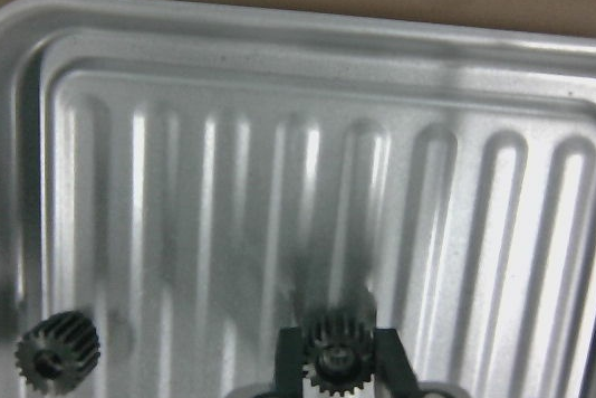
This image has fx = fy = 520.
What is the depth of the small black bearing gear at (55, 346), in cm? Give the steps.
Actual size ≈ 2.0 cm
Edges: (39, 325), (81, 381)
Size in the image = √((81 − 39)² + (381 − 325)²) = 70 px
Distance from the camera = focal length × actual size / size in the image = 520 × 2.0 / 70 = 14.9 cm
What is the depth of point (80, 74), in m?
0.145
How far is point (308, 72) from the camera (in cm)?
14.4
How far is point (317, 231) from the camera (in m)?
0.153
